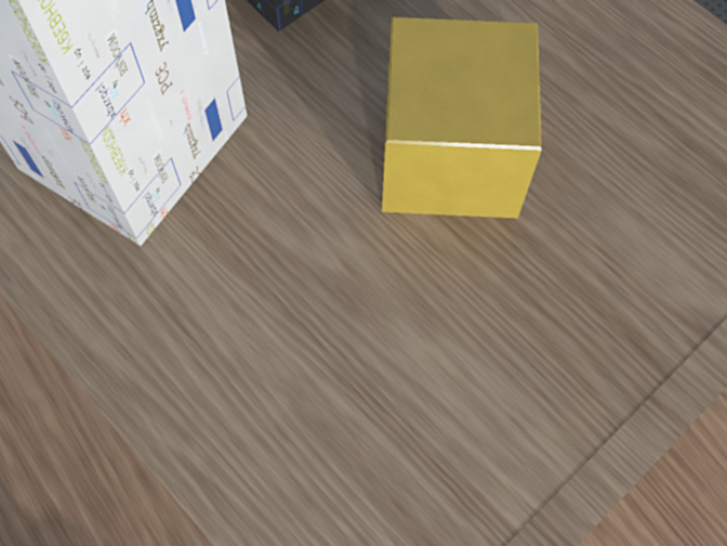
| closer to viewer the cube at (461, 117) vs point (710, 499) | The cube at (461, 117). |
| closer to viewer point (196, 324) vs point (68, 7) | Point (68, 7). |
| point (196, 324) / the cube at (461, 117) distance | 13.3 centimeters. |
| point (367, 301) observed depth | 38.3 centimeters. |
| estimated depth of point (501, 482) | 35.4 centimeters. |
